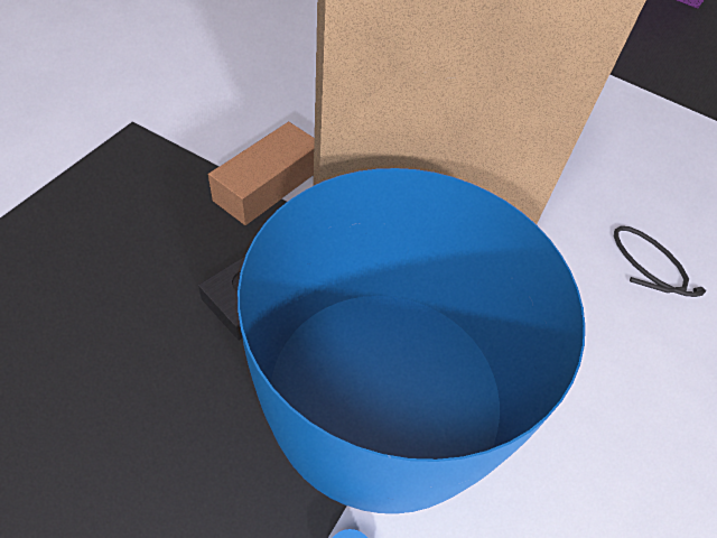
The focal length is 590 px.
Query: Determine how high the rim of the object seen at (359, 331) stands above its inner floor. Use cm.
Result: 13.5 cm
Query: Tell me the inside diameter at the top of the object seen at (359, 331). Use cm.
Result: 19.5 cm
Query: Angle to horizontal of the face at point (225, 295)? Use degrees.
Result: 0°
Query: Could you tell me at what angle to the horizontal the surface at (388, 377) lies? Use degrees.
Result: 0°
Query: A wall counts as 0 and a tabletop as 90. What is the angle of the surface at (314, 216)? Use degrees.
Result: 2°
